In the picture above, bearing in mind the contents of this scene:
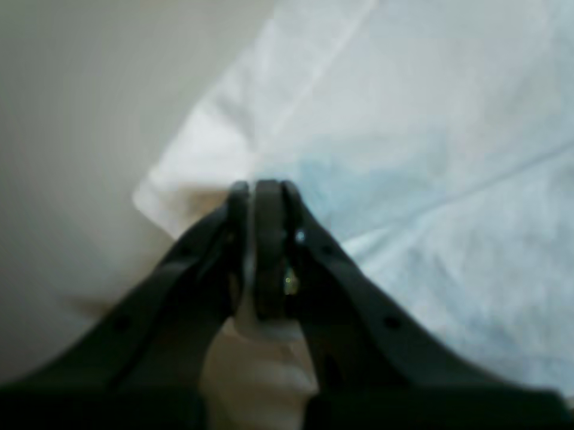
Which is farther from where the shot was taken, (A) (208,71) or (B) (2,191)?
(B) (2,191)

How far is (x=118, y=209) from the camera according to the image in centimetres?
17.3

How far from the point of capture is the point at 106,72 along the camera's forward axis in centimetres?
12.7

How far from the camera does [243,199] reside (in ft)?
0.352

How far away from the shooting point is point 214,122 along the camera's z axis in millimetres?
125

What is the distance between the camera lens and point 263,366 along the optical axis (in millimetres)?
204

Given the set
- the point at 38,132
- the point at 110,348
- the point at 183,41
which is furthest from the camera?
the point at 38,132

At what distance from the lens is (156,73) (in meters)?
0.119

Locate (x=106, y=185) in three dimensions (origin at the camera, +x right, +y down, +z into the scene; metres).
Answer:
(-0.097, -0.016, 0.166)

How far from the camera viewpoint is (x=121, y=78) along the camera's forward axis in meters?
0.126

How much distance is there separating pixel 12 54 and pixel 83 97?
0.143 ft

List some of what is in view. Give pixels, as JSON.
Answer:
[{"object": "T-shirt", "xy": [440, 150]}]

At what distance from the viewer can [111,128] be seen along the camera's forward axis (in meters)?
0.142

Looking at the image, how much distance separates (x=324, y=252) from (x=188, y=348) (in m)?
0.042

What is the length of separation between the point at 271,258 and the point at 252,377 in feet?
0.515

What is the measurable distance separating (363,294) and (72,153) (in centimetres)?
16.4

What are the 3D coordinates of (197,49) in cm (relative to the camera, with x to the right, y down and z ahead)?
(-3.1, -5.7, 11.0)

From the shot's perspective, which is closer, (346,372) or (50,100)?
(346,372)
